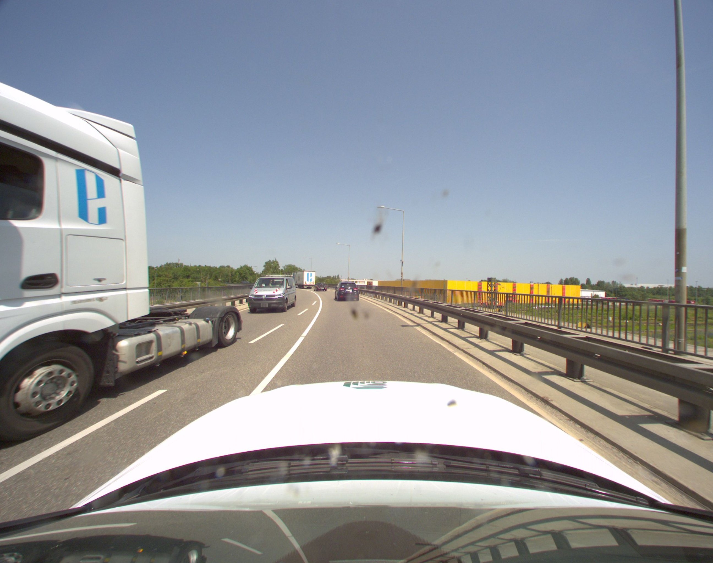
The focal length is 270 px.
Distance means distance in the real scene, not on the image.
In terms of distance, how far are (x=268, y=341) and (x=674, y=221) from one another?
903 centimetres

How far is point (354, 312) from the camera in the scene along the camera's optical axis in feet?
43.7

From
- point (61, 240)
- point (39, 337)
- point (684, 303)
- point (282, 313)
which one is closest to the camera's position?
point (39, 337)

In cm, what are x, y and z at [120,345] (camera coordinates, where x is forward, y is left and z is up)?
(368, 332, -89)

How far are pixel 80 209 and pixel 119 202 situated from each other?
770 millimetres

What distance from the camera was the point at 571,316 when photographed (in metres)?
7.11

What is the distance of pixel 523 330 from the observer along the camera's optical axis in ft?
15.0

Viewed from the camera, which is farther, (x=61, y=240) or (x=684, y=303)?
(x=684, y=303)

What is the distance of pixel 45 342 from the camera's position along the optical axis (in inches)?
107

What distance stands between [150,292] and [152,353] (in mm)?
975

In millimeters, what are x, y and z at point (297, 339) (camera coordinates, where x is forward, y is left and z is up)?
(6947, 1657, -1523)

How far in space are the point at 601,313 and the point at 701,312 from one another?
6.39 ft

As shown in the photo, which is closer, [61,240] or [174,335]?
[61,240]

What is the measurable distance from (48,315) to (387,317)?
970 centimetres

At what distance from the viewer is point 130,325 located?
410 cm

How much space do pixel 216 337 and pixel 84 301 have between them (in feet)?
9.79

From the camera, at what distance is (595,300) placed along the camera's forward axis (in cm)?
644

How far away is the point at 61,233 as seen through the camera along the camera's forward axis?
2.92 m

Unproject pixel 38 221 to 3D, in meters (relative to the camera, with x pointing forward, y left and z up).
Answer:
(2.73, 3.30, 0.59)

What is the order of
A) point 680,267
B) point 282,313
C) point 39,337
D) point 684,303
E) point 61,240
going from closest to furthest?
point 39,337 < point 61,240 < point 684,303 < point 680,267 < point 282,313

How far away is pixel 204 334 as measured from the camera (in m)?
5.40

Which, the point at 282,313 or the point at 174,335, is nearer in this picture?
the point at 174,335

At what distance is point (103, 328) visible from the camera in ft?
11.2
